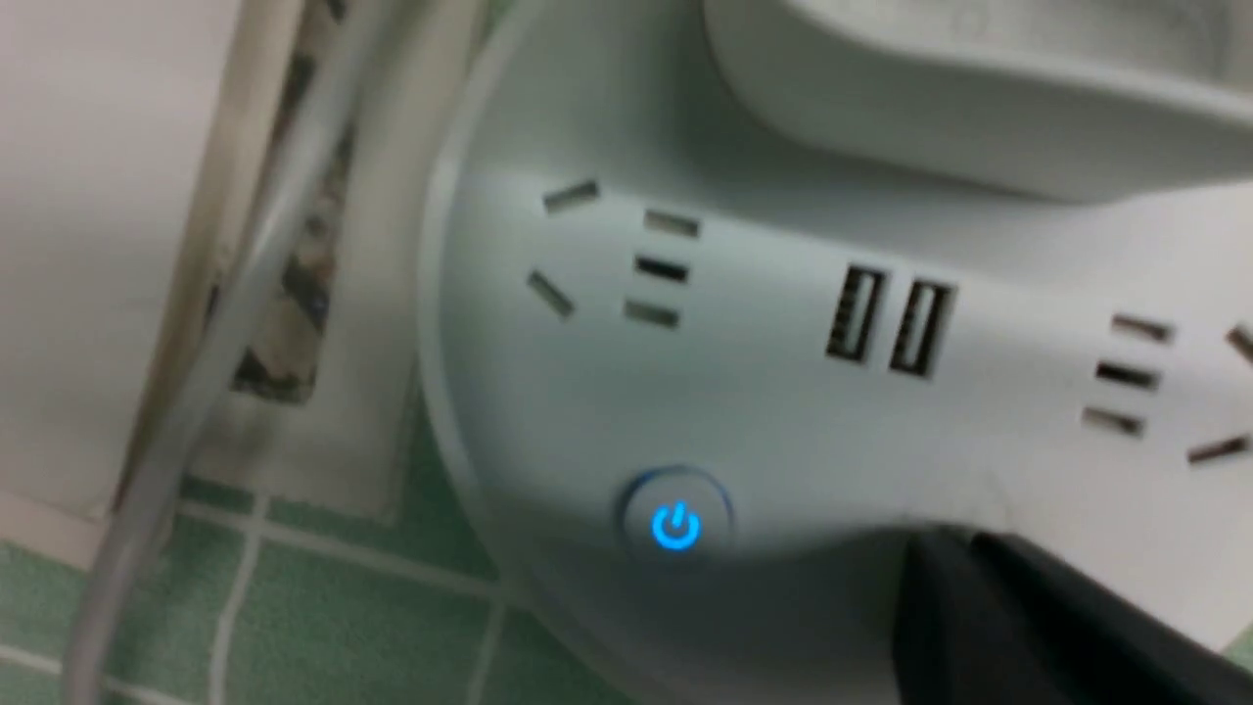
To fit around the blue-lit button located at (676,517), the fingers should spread 0.6 inches.
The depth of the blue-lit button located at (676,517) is 4.9 inches.
